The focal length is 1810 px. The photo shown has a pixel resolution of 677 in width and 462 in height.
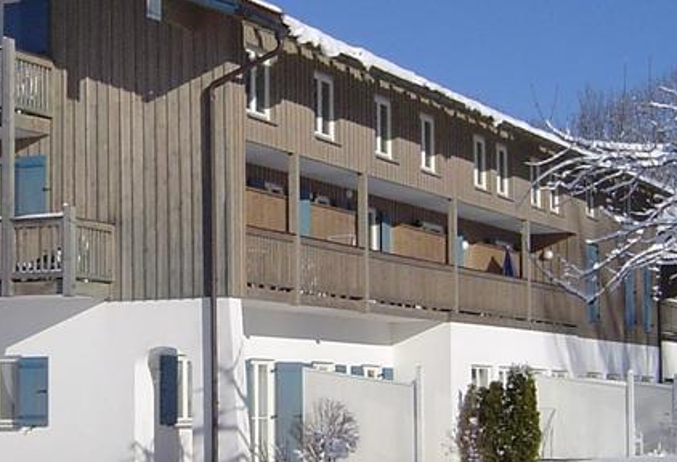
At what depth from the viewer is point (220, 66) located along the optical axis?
2691cm

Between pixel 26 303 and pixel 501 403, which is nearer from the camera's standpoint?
pixel 26 303

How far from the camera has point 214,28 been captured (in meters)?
27.0

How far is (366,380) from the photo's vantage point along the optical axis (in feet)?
96.4

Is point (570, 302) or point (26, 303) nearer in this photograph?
point (26, 303)

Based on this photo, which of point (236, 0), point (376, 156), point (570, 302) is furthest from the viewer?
point (570, 302)

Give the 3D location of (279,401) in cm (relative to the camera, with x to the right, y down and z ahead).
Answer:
(-93, 272, 2880)

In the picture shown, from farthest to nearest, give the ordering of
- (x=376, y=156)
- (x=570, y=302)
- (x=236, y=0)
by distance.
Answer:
(x=570, y=302), (x=376, y=156), (x=236, y=0)

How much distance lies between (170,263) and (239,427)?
105 inches

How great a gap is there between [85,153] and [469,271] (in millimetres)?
9931

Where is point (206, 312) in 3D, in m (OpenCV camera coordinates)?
(-1.97, 1.21, 26.91)

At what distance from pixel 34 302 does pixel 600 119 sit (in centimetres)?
5536

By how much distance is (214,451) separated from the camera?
88.4 ft

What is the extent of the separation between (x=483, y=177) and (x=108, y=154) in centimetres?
1212

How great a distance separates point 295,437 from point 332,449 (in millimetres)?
746

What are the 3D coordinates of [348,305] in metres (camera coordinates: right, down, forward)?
(0.17, 1.24, 30.07)

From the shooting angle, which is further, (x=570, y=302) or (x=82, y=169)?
(x=570, y=302)

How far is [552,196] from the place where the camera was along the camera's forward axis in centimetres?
4147

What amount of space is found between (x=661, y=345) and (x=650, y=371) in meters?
1.26

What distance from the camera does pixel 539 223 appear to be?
40476 millimetres

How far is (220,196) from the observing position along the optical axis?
88.2ft

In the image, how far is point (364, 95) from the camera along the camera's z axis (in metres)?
32.2

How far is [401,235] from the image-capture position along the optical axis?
116ft
